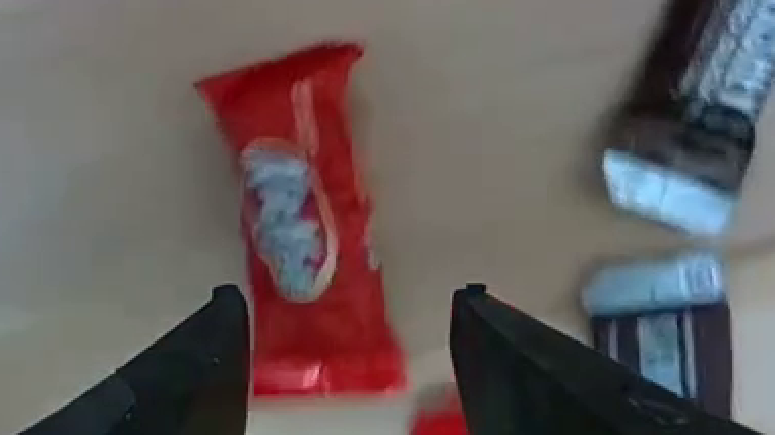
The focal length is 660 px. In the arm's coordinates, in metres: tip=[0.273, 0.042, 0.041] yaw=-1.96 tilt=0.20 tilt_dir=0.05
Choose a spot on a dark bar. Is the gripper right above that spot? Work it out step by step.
Dark bar: pixel (733, 39)
Going straight down, the gripper lands at: (354, 255)
Error right in the image ≈ 0.080 m
Error up in the image ≈ 0.048 m
Image right, in the arm's axes = (cos(yaw), sin(yaw)) = (cos(-1.96), sin(-1.96)) = (-0.379, -0.925)
Image up, in the arm's axes = (-sin(yaw), cos(yaw)) = (0.925, -0.379)
Move = error right * image right + error up * image up = 0.080 * (-0.379, -0.925) + 0.048 * (0.925, -0.379) = (0.014, -0.092) m
Target = tip + move = (0.273, 0.042) + (0.014, -0.092) = (0.287, -0.050) m
Length of the move = sqrt(0.014^2 + (-0.092)^2) = 0.093 m
Lined up (within 0.02 m)? 0.093 >= 0.02, so no
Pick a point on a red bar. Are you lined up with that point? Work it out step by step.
Red bar: pixel (297, 216)
Going straight down, the gripper lands at: (354, 255)
Error right in the image ≈ -0.013 m
Error up in the image ≈ 0.010 m
Image right, in the arm's axes = (cos(yaw), sin(yaw)) = (cos(-1.96), sin(-1.96)) = (-0.379, -0.925)
Image up, in the arm's axes = (-sin(yaw), cos(yaw)) = (0.925, -0.379)
Move = error right * image right + error up * image up = -0.013 * (-0.379, -0.925) + 0.010 * (0.925, -0.379) = (0.014, 0.008) m
Target = tip + move = (0.273, 0.042) + (0.014, 0.008) = (0.287, 0.050) m
Length of the move = sqrt(0.014^2 + 0.008^2) = 0.016 m
Lined up (within 0.02 m)? 0.016 < 0.02, so yes
